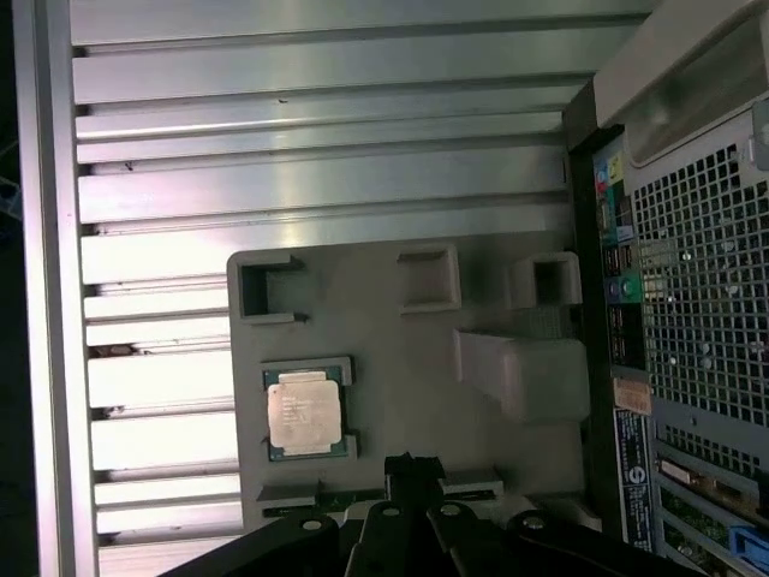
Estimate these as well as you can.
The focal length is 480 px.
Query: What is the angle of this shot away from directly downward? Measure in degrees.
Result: 4°
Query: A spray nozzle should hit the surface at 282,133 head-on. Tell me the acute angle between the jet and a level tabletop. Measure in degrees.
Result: 90°
